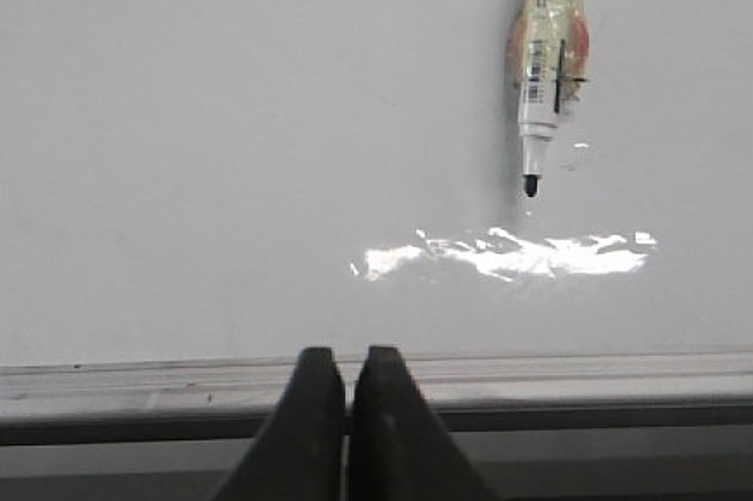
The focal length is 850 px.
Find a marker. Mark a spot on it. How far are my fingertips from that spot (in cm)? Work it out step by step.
Where the fingertips would meet: at (348, 407), depth ≈ 11.6 cm
Marker: at (551, 37), depth ≈ 31.3 cm
Forward = object depth - fingertip depth = 31.3 - 11.6 = 19.7 cm
Right of the fingertips ≈ 7.4 cm
Down from the fingertips ≈ -8.0 cm
Distance = √(forward² + right² + down²) = √(19.7² + 7.4² + (-8.0)²) = 22.5 cm
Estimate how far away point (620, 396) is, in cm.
31.2
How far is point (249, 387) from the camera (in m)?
0.309
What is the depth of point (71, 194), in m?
0.317
